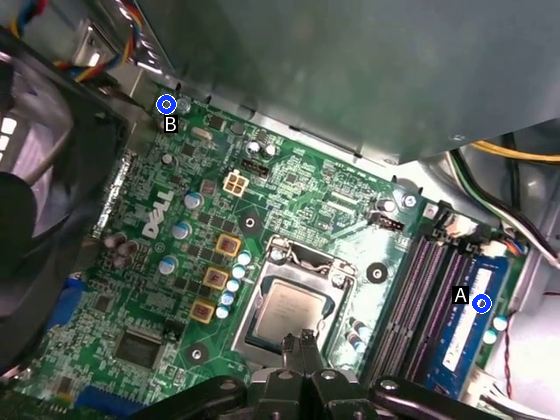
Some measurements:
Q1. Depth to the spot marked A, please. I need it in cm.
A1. 17.0

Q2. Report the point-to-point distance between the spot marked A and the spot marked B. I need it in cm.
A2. 19.0

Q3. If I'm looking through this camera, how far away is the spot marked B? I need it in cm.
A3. 18.2

